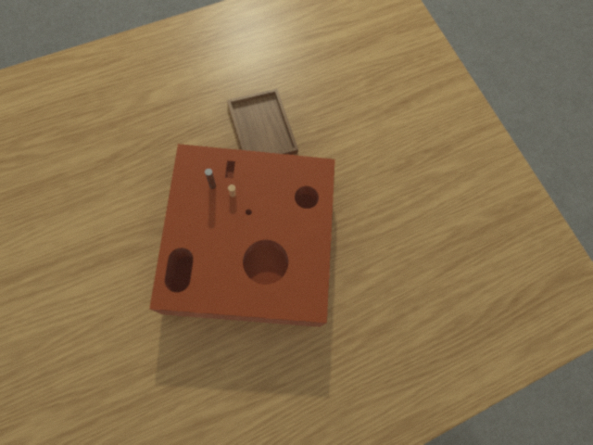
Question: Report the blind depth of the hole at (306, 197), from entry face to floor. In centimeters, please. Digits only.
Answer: 2.7

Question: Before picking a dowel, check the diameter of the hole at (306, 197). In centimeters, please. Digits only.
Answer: 2.8

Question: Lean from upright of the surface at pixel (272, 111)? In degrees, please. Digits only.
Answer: 90

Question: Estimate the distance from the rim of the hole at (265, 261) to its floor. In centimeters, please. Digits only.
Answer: 2.6

